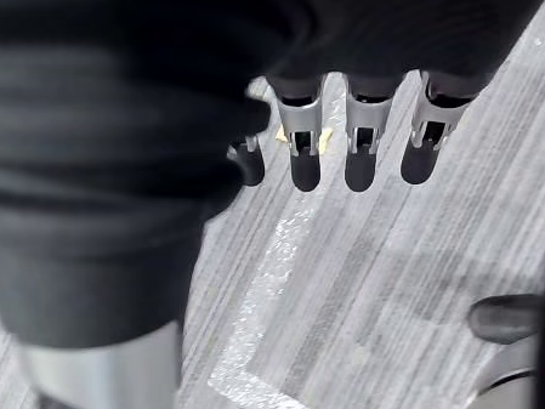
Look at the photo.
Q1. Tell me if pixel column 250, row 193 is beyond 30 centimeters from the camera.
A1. Yes.

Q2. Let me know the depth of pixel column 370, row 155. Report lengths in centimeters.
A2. 17 centimeters.

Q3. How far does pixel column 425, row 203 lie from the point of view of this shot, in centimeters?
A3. Estimated at 55 centimeters.

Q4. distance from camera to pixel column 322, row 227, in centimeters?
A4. Its depth is about 59 centimeters.

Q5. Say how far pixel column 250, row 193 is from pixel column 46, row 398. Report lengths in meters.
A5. Straight line: 0.59 meters.

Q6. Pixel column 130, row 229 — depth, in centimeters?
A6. It's roughly 6 centimeters from the lens.

